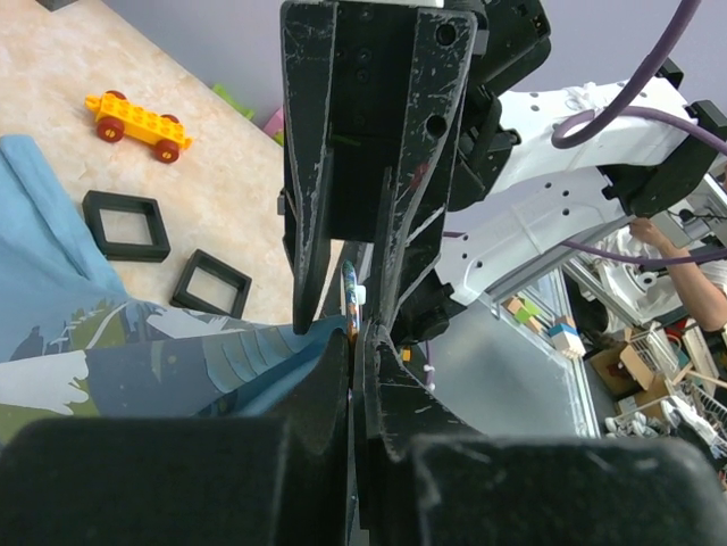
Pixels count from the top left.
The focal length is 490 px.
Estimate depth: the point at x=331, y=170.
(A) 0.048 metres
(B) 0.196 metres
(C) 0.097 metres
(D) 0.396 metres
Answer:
(B)
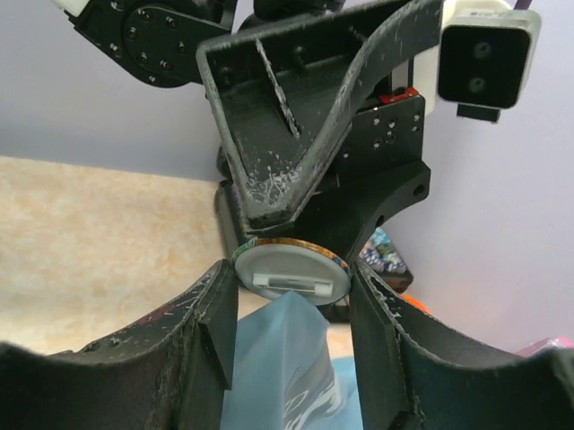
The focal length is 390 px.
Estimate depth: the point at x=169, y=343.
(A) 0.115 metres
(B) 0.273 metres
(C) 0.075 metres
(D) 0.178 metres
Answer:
(C)
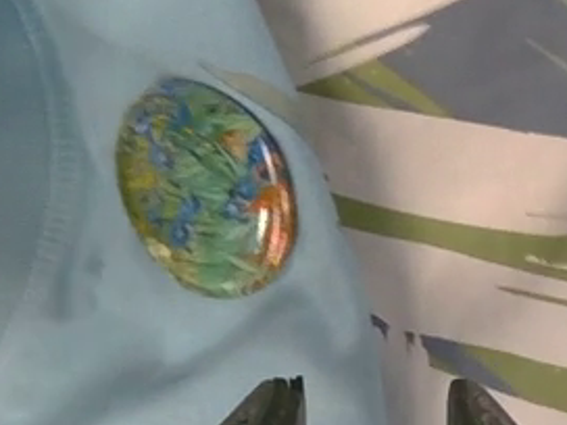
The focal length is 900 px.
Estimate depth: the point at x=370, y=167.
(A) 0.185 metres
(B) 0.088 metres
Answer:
(A)
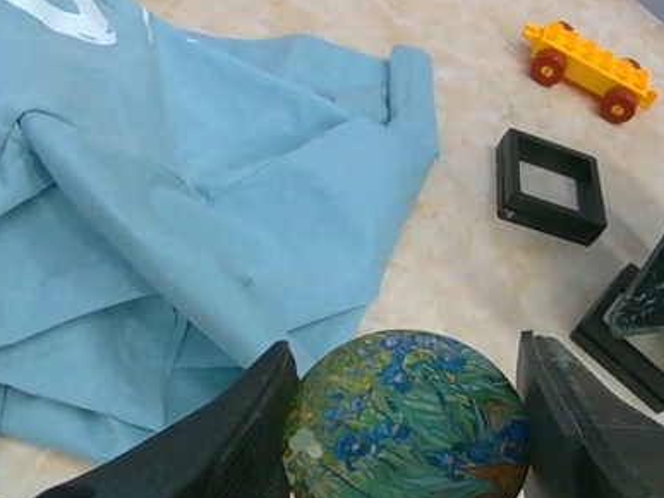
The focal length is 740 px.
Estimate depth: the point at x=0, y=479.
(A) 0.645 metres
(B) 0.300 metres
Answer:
(B)
